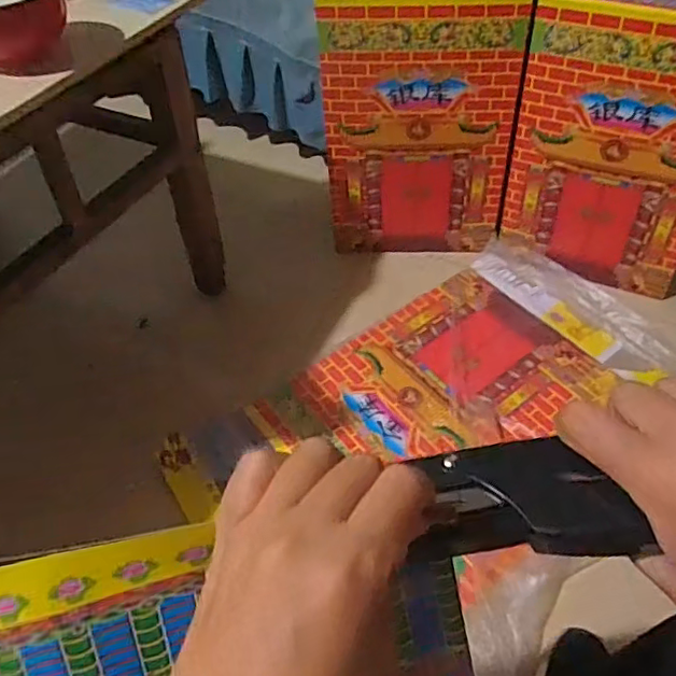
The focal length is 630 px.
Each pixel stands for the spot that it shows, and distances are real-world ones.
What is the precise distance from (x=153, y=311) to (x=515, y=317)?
0.639 meters

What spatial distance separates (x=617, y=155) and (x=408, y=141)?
0.338m

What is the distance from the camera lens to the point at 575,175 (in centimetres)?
101.1

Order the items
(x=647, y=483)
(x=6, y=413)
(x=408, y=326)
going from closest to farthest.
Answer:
(x=647, y=483), (x=6, y=413), (x=408, y=326)

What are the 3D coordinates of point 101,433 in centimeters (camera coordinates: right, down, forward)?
(-35.2, 14.1, 96.8)

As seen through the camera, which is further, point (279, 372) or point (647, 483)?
point (279, 372)

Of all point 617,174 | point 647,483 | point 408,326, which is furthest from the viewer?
point 408,326

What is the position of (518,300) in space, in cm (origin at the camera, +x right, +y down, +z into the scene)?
(33.6, -7.0, 114.5)

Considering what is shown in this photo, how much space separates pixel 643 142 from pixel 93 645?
3.194ft

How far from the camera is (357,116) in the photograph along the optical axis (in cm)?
101.4

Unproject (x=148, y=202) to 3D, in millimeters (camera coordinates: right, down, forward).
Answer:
(-317, -228, 1057)

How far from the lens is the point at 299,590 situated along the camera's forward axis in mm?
200

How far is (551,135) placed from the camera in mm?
979

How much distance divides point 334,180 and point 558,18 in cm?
45.0

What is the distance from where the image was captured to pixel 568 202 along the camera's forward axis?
3.448 feet

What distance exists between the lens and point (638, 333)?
41.09 inches

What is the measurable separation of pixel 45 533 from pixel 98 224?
0.450 m

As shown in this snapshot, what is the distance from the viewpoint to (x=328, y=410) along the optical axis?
100.8cm

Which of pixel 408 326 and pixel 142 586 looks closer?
pixel 142 586

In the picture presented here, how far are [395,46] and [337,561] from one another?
887 millimetres

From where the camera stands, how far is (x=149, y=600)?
264mm

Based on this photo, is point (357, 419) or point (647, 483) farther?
point (357, 419)

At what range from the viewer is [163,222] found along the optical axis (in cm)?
108.2
